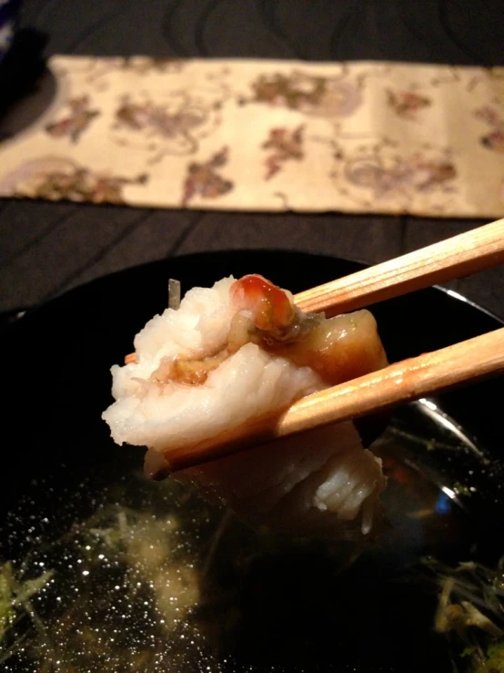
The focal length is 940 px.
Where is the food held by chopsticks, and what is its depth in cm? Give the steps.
Location: (251, 384)
Edges: (147, 324), (377, 494)
Size in pixels = √((377 - 147)² + (494 - 324)²) = 286 px
Actual size ≈ 5.0 cm
Distance = focal length × actual size / size in pixels = 940 × 5.0 / 286 = 16.4 cm
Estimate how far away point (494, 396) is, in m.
0.20
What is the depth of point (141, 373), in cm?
16.7
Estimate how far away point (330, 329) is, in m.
0.17
